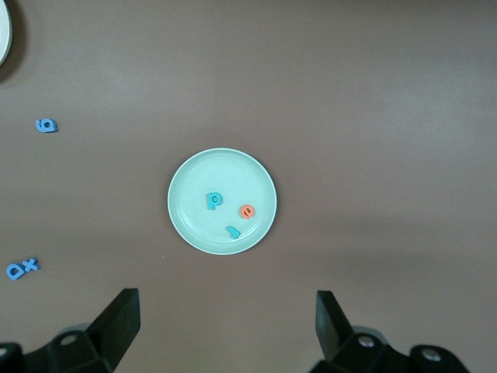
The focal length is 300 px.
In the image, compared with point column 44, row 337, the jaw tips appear higher.
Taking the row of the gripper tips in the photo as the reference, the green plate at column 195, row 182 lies above it.
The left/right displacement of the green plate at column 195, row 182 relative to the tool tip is 8.8 cm left.
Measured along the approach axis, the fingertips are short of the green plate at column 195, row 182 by 40.3 cm.
